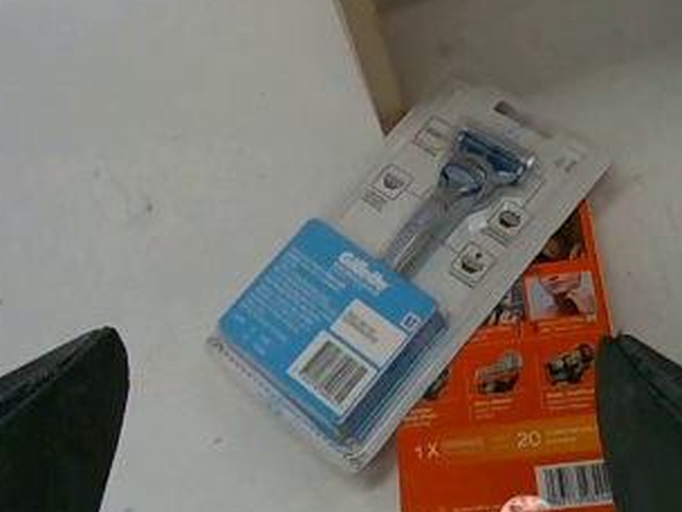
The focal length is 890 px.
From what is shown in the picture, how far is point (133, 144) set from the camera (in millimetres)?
525

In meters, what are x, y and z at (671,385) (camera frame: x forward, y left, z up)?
(0.113, -0.043, -0.017)

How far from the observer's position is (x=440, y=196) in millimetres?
423

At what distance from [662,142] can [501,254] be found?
4.47 inches

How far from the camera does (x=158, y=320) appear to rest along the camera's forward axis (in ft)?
1.529

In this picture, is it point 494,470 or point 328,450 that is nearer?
point 494,470

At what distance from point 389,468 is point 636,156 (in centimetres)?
20.0

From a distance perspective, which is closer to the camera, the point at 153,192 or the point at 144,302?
the point at 144,302

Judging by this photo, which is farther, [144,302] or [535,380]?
[144,302]

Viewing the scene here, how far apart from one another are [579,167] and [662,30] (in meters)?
0.117

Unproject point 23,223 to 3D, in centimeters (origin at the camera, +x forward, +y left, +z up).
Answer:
(51.7, 18.2, 1.9)

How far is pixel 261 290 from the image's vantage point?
40.9cm

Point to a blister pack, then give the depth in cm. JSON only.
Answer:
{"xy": [409, 270], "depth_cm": 41.3}

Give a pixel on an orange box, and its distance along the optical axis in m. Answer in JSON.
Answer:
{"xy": [528, 427], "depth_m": 0.369}

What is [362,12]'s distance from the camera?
397mm

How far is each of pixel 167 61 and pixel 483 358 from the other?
286 millimetres

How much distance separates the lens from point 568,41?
1.596 feet

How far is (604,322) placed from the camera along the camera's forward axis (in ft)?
1.255

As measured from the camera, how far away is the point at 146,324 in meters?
0.466
